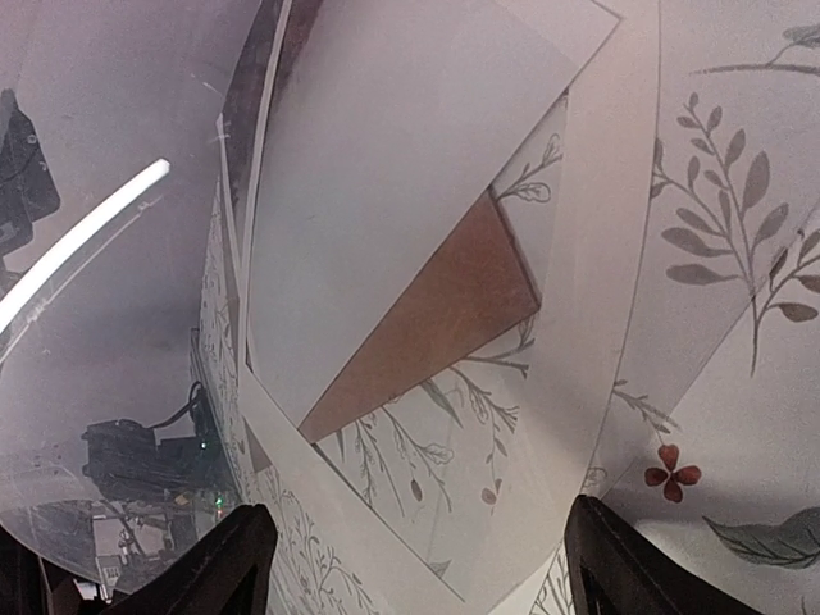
**Question:** The gripper should point straight at the brown backing board at (470, 294). How far must it move in each in-plane direction in meters? Just the number. Use signs: + is right and down.
**Answer:** (0.016, -0.036)

**Question:** Along the gripper's axis, how far is the brown backing board at (470, 294) ahead of the jaws in meters? Just the number.
**Answer:** 0.055

